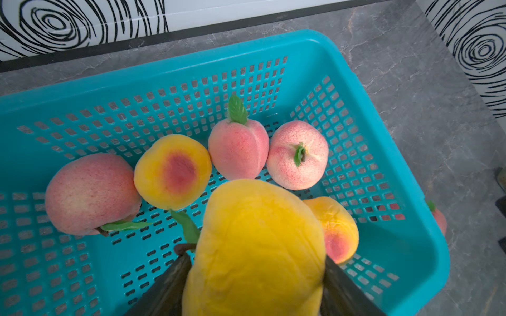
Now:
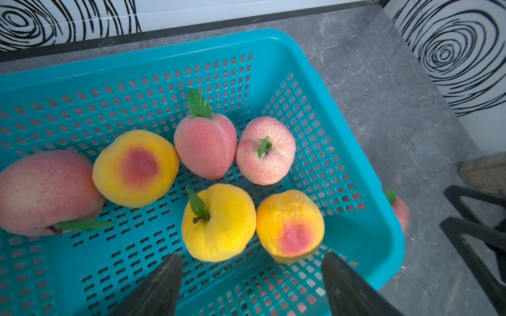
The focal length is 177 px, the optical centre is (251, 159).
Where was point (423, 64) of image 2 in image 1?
[458, 60]
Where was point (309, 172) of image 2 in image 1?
[340, 178]
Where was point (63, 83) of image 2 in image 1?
[111, 91]
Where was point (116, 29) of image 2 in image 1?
[145, 30]
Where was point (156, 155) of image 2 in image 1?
[194, 160]
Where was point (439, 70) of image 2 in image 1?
[477, 68]
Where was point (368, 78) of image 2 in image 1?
[398, 77]
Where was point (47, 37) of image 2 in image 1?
[82, 39]
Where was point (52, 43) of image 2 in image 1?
[86, 45]
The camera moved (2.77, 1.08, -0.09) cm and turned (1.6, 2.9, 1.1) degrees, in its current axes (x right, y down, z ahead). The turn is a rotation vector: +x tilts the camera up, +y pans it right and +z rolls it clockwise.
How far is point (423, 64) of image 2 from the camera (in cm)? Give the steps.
Match in image 1: (458, 60)
Lens distortion: small, but non-square pixels can throw off triangulation
Depth ~ 47.4 cm
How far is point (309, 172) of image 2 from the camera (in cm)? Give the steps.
Match in image 1: (340, 178)
Lens distortion: small
With the camera's turn undone = (340, 178) rotated by (-1.6, -2.9, -1.1) degrees = (330, 181)
Disparity in x = 330 - 309 = 21 px
Pixels from centre = 330 - 251 = 79 px
Depth = (focal length * move right - pixels from centre * move ahead) / disparity = (177 * 2.77 - 79 * (-0.09)) / 21 = (490.29 - (-7.11)) / 21 = 497.4 / 21 = 23.7 cm
